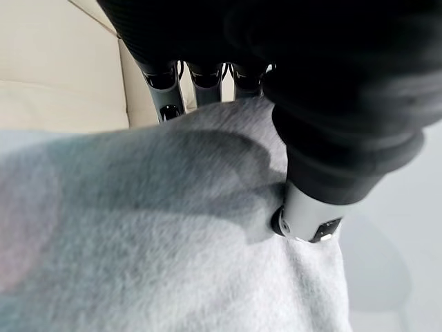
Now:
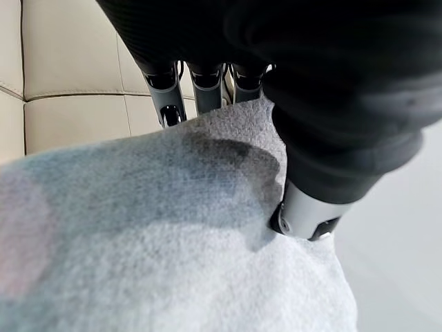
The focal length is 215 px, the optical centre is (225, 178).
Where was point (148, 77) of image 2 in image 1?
on the gripper
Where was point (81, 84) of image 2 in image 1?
hidden
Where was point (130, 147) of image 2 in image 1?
moved
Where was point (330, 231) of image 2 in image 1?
on the gripper
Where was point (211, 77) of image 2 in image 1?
on the gripper
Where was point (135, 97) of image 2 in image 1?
hidden
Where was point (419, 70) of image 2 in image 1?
on the gripper
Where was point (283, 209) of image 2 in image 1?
on the gripper
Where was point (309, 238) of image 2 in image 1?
on the gripper
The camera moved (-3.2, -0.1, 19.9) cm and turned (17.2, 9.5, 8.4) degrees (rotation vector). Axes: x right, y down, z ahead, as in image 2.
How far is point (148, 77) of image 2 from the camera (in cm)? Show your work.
Match in image 1: it moves with the camera, so can't triangulate
Depth: about 12.5 cm
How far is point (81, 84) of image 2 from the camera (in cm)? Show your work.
Match in image 1: hidden, so can't triangulate
Depth: about 48.8 cm
